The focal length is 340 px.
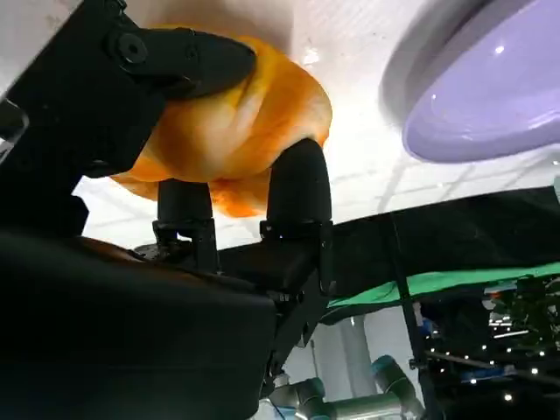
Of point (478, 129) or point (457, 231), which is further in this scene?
point (457, 231)

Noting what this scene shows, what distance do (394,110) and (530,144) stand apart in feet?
0.419

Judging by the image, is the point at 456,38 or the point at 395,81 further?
the point at 395,81

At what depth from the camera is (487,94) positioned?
0.717 feet

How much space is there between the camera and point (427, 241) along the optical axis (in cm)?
80.1

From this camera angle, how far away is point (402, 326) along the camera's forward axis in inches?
57.60

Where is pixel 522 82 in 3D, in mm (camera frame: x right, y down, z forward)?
(152, -82, 212)

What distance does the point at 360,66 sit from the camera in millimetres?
176

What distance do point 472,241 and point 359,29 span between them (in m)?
0.782

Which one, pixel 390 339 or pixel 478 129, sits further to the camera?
pixel 390 339

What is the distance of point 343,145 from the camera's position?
0.858 feet

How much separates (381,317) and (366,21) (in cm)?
149.3

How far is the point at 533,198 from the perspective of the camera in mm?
815

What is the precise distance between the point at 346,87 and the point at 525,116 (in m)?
0.155

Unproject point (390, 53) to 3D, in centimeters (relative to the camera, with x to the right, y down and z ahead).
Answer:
(5.6, -8.1, 17.2)

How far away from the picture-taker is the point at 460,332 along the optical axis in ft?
8.668

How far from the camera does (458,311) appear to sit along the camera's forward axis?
271.7cm
